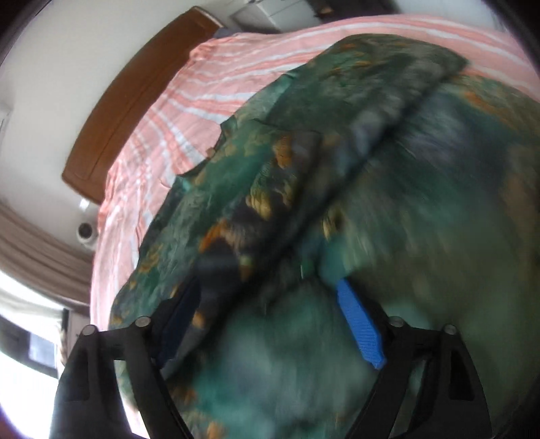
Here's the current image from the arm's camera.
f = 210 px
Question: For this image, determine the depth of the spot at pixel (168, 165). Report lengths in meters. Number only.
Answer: 0.524

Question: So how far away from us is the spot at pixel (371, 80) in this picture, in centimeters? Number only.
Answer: 12.7

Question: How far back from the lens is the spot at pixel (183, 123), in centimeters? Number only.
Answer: 67.9

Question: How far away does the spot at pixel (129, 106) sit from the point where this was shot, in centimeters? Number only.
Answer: 106.2

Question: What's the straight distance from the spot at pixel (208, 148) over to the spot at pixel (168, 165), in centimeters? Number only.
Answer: 20.5

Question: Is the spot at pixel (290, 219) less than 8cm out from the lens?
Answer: Nope

